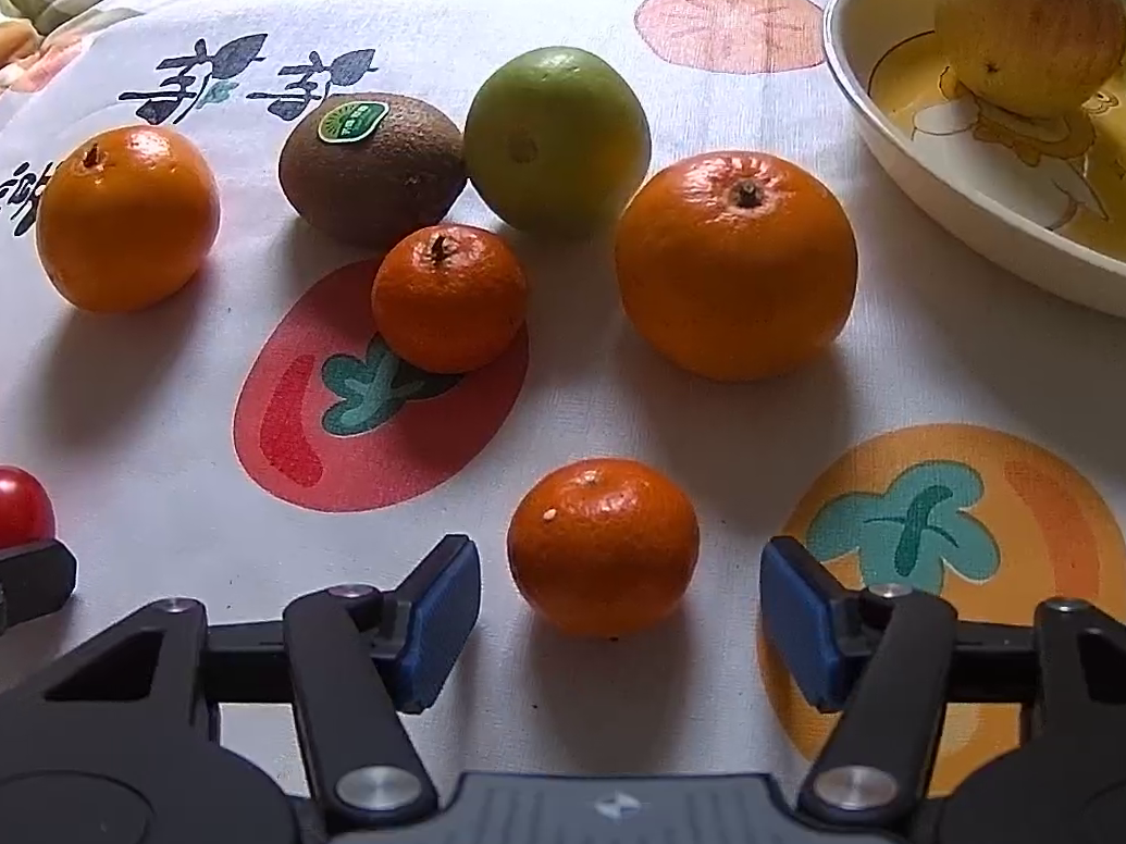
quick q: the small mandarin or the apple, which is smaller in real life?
The small mandarin.
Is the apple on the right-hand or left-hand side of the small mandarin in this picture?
Right.
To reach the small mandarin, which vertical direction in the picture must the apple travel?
Down.
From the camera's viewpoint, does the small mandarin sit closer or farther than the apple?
Closer.
